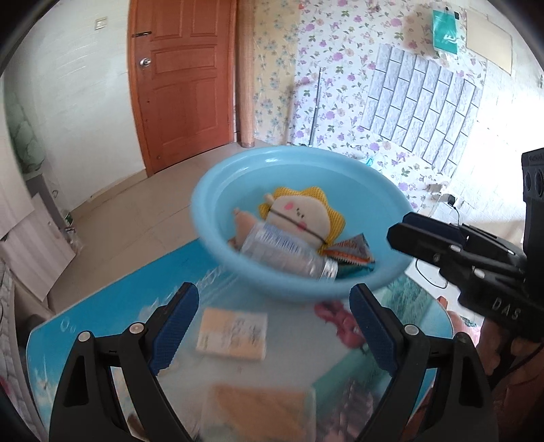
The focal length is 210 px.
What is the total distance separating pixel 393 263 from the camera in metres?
0.153

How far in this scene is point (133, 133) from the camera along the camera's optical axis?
1116 mm

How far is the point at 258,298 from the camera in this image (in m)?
0.227

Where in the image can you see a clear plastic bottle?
[289, 252]

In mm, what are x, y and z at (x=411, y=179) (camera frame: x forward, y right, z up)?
(1056, 850, 295)

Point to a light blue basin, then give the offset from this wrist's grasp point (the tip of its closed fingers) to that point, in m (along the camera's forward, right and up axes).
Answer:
[306, 173], offset (0.185, 0.051, 0.119)

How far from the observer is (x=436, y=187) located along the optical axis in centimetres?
95.8

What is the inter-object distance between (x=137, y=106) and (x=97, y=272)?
3.555ft

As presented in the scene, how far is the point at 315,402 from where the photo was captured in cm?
14.2

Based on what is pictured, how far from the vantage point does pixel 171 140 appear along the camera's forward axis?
138.9 centimetres

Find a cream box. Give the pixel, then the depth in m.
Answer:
(232, 335), 0.173 m

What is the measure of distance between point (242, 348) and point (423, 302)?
0.787 ft

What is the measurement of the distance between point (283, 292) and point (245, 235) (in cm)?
8.2

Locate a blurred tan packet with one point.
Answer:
[261, 408]

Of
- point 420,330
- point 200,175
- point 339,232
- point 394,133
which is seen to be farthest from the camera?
point 200,175

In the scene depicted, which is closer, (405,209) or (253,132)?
(405,209)

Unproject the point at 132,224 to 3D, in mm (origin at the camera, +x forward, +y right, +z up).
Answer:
(1041, -841, 19)

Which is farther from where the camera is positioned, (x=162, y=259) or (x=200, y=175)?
(x=200, y=175)

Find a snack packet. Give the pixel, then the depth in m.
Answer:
(350, 252), 0.178 m

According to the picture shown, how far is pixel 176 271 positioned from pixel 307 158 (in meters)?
0.252

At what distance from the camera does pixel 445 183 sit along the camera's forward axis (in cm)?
90.0

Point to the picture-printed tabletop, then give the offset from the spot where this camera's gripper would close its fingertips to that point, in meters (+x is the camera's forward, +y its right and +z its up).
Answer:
(101, 306), offset (0.060, -0.225, -0.069)

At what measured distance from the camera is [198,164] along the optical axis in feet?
5.054
